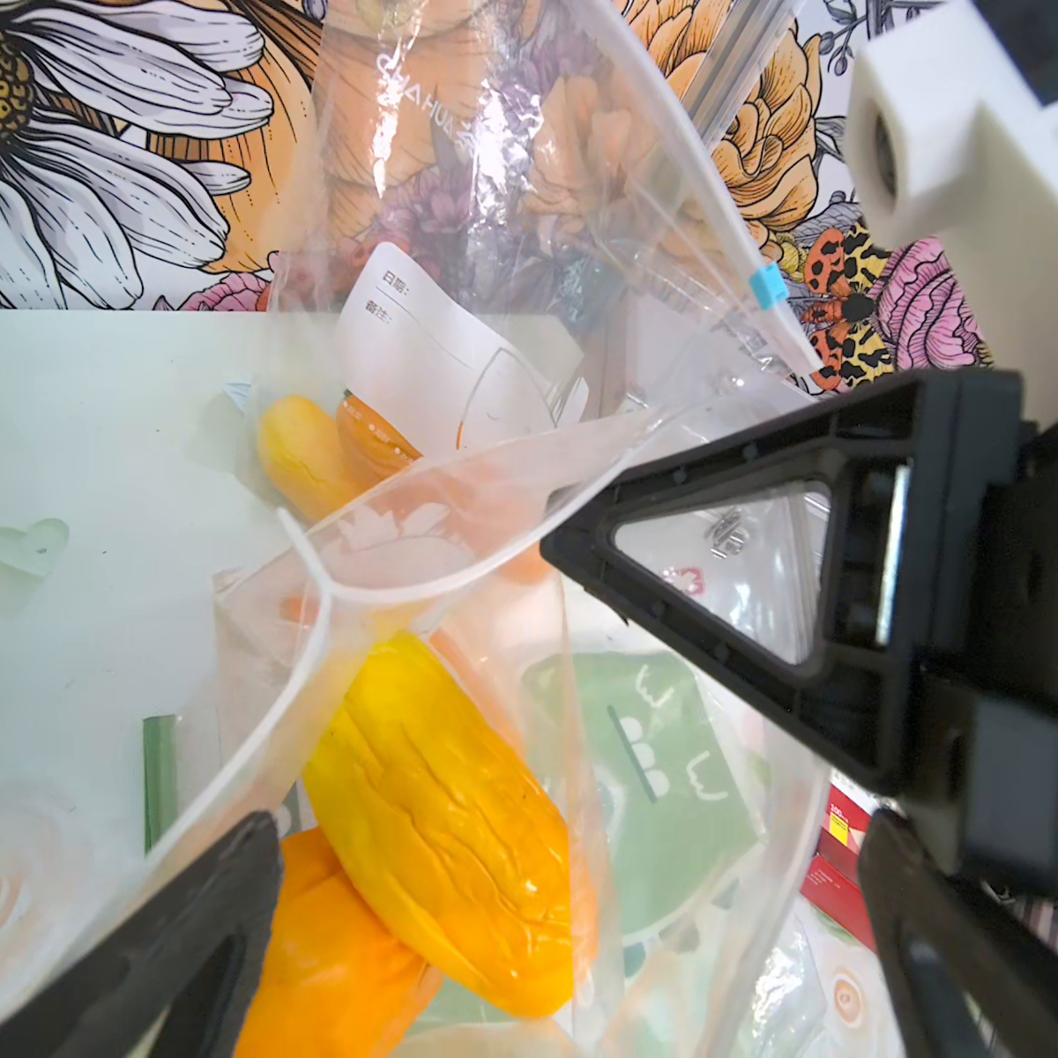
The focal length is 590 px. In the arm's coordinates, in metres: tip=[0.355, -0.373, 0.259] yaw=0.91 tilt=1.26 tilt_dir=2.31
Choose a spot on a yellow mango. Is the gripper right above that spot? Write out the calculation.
Yellow mango: pixel (441, 821)
Where the gripper would land: (375, 964)
Error right in the image ~ 0.006 m
Error up in the image ~ 0.031 m
Image right, in the arm's axes = (cos(yaw), sin(yaw)) = (cos(0.91), sin(0.91)) = (0.614, 0.790)
Image up, in the arm's axes = (-sin(yaw), cos(yaw)) = (-0.790, 0.614)
Move = error right * image right + error up * image up = 0.006 * (0.614, 0.790) + 0.031 * (-0.790, 0.614) = (-0.021, 0.024) m
New position = tip + move = (0.355, -0.373) + (-0.021, 0.024) = (0.334, -0.349) m
Length of the move = sqrt((-0.021)**2 + 0.024**2) = 0.032 m
Lined up (within 0.02 m)? 0.032 >= 0.02, so no
